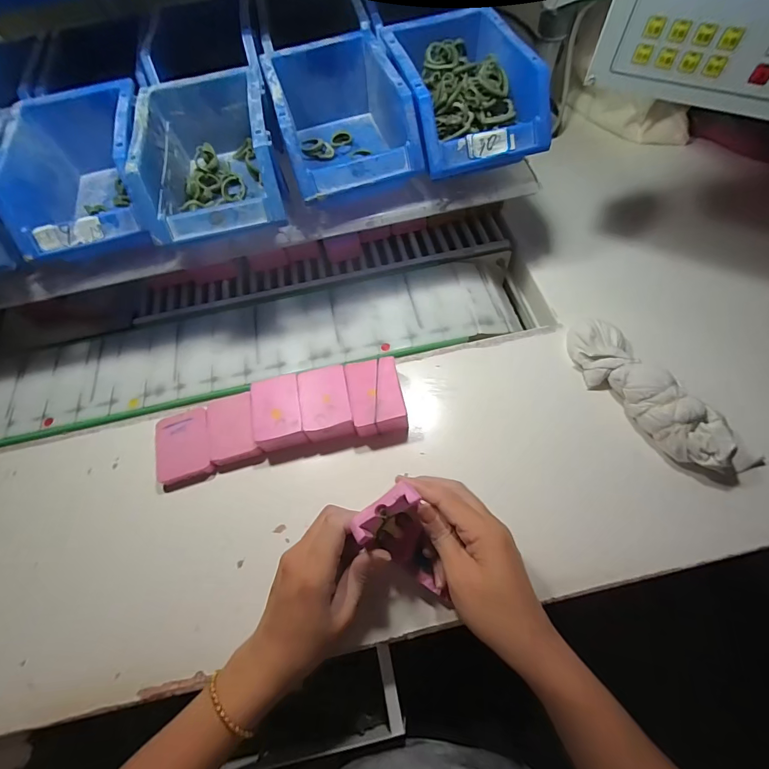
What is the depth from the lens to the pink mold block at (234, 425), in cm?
39.9
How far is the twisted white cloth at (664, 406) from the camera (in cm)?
37.5
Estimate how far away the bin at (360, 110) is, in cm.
39.8
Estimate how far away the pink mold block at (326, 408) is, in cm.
39.4
